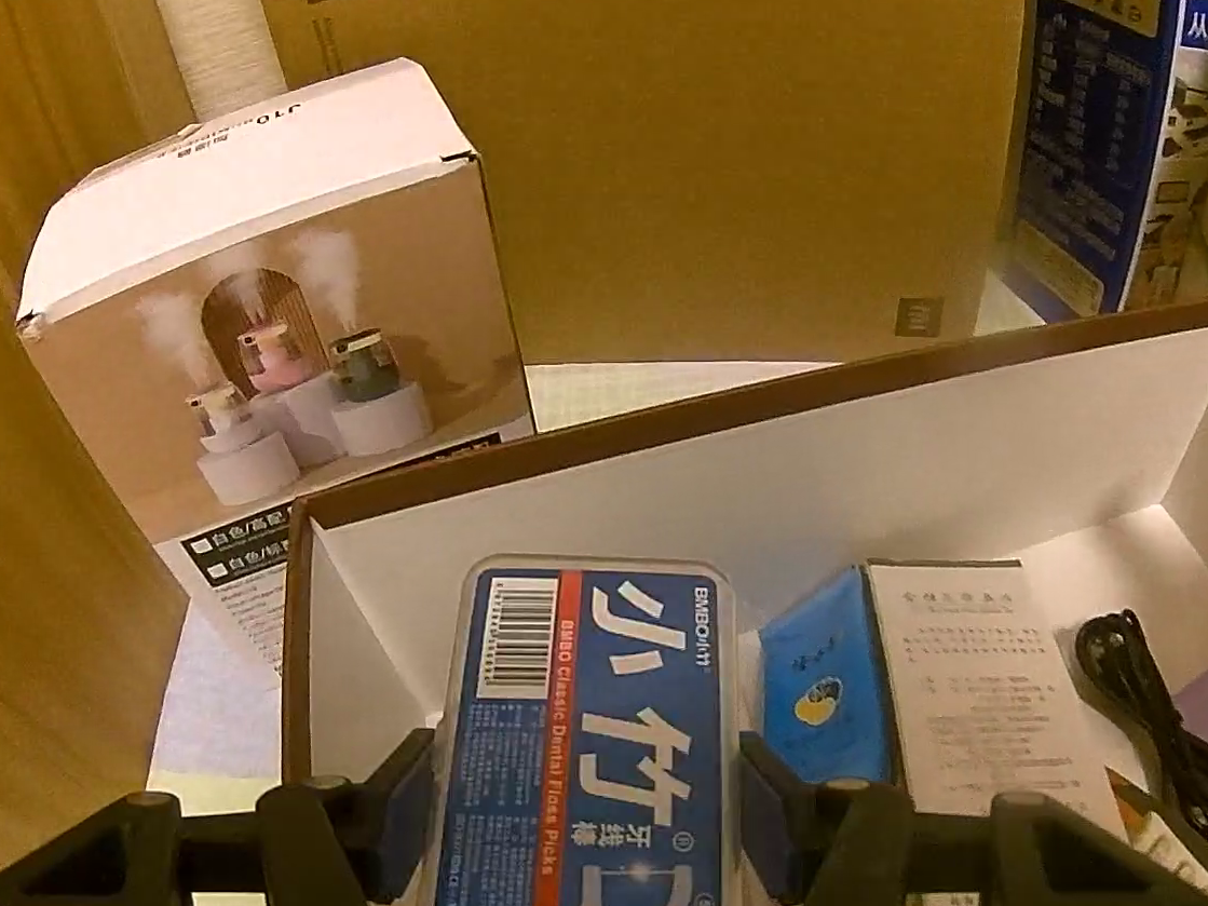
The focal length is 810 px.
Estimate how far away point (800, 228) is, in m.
0.33
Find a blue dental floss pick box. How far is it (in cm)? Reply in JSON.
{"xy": [583, 837], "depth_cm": 12.4}
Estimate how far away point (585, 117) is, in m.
0.29
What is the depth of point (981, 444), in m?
0.24
